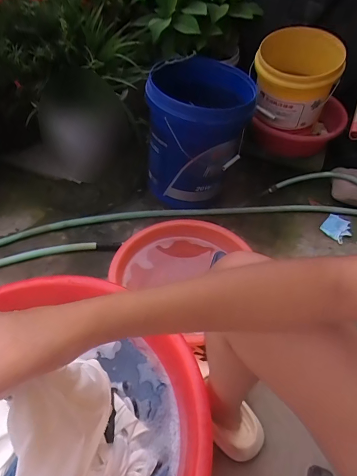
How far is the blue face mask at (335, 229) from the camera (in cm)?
103.9
